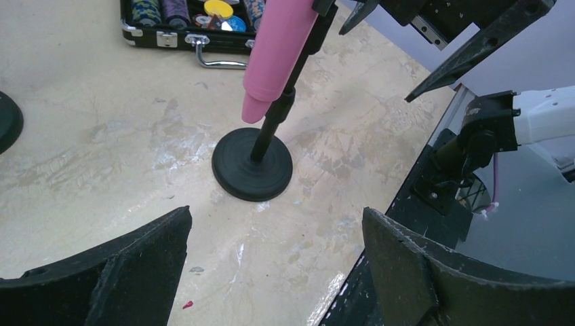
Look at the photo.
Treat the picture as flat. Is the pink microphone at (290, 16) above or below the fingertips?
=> above
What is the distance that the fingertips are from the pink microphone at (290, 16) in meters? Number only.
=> 0.114
